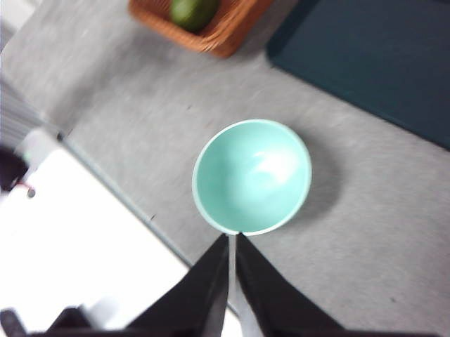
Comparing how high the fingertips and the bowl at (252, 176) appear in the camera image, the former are lower.
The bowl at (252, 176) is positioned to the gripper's right.
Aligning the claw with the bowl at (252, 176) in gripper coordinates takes 2.5 centimetres to the right and 6.9 centimetres down.
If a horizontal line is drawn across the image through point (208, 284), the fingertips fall above it.
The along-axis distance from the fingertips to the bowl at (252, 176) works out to 23.1 centimetres.
